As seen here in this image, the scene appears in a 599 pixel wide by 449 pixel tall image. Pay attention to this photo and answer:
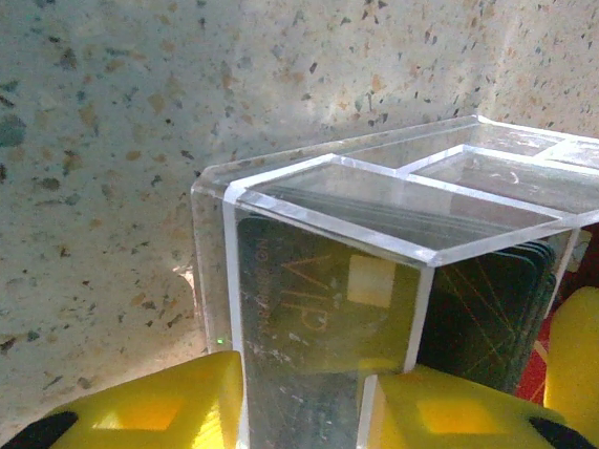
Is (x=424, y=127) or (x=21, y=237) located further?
(x=424, y=127)

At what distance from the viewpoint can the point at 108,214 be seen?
7.5 centimetres

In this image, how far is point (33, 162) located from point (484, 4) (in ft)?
0.383

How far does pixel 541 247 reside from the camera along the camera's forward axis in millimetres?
67

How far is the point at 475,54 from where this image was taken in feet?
0.387

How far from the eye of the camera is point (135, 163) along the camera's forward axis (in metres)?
0.075

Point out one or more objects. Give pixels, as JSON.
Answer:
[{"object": "clear box", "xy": [379, 196]}]

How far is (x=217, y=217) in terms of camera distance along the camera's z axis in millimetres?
88

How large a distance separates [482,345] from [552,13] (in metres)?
0.118

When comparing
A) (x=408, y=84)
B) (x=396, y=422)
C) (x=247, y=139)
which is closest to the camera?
(x=396, y=422)

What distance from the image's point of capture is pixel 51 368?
8.1cm

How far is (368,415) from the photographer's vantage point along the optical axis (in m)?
0.082

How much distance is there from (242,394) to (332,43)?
0.081 metres

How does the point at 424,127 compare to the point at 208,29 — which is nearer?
the point at 208,29

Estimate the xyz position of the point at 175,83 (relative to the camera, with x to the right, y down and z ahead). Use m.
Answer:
(-0.022, -0.025, 0.073)

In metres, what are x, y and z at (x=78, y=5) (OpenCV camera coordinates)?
(-0.033, -0.033, 0.060)

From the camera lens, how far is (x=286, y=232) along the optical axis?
0.246 ft

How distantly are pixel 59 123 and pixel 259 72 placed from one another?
38 millimetres
